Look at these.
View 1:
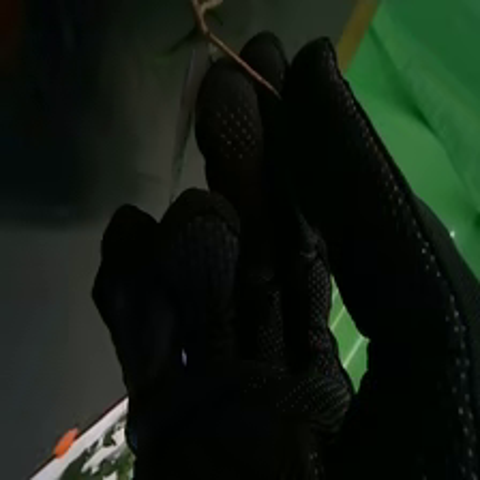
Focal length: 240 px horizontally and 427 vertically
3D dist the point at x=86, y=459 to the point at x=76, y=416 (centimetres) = 6
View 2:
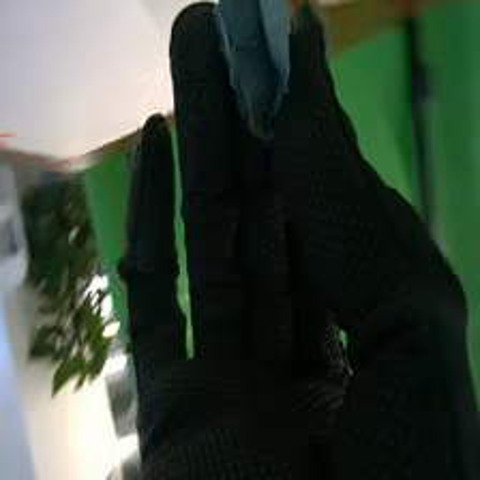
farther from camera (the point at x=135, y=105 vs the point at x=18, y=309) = point at x=18, y=309
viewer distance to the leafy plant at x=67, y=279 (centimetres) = 248
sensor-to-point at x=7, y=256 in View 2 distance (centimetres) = 214
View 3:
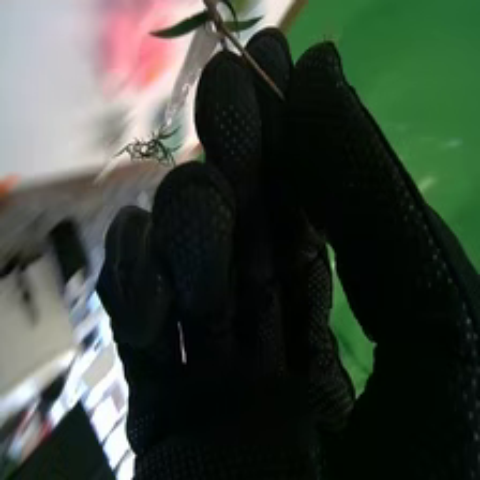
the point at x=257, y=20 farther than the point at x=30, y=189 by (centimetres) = 10
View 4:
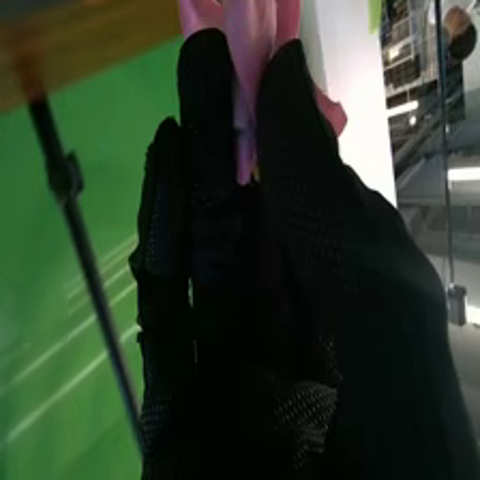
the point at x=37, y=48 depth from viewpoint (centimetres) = 21
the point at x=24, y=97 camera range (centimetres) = 27
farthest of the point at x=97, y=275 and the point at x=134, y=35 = point at x=97, y=275
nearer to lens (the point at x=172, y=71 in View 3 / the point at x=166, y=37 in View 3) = point at x=166, y=37 in View 3
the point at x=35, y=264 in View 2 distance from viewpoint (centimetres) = 234
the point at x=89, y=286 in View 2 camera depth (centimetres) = 271
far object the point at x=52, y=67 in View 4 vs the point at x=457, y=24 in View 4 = point at x=457, y=24 in View 4
